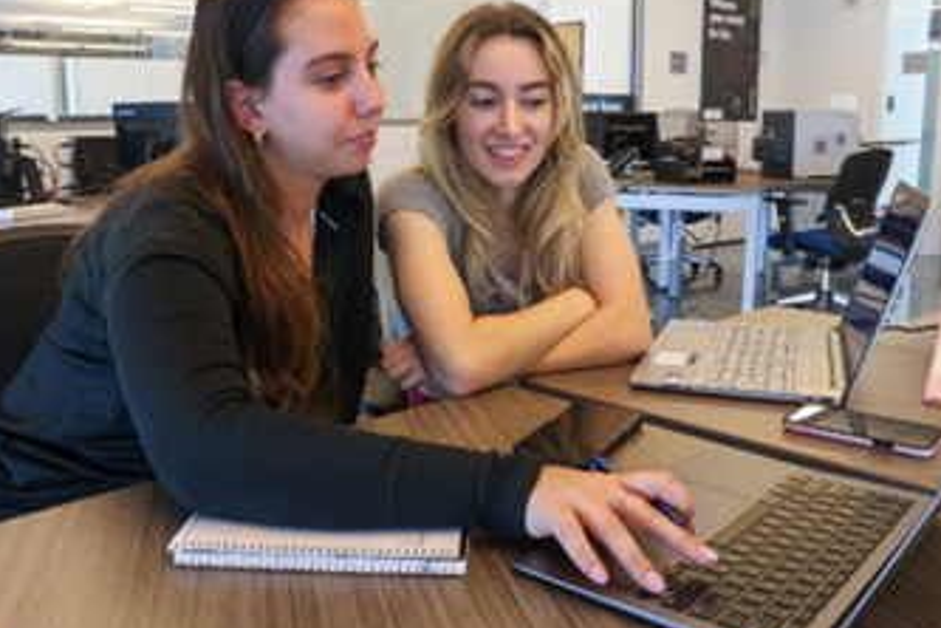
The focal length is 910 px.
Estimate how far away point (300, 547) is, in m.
0.74
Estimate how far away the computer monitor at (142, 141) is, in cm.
378.1
